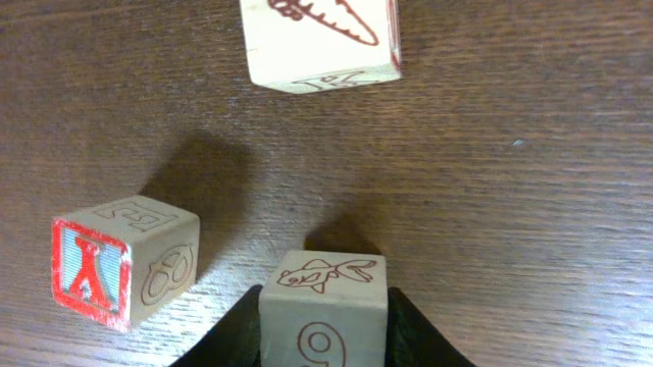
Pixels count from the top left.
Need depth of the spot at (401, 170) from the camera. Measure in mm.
About 96 millimeters
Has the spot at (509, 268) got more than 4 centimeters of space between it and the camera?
Yes
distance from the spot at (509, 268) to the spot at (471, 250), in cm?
About 1.1 centimeters
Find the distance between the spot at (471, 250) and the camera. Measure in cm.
About 9.4 centimeters
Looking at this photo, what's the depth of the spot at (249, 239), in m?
About 0.115 meters
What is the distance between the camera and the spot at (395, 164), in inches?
About 3.8 inches
